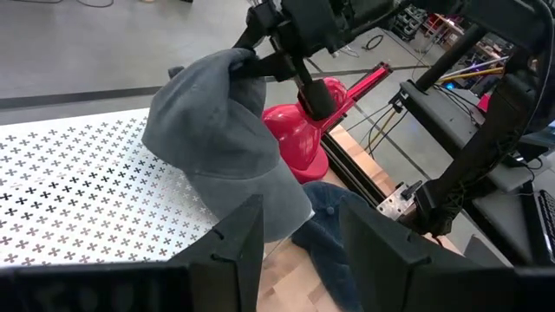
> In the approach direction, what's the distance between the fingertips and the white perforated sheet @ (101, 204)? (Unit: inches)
5.4
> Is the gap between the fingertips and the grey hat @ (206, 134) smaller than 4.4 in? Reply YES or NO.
NO
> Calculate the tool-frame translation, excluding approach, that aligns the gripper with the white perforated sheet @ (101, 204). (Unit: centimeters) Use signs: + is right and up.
(-18.1, -7.7)
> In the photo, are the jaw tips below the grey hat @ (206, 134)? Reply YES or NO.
YES
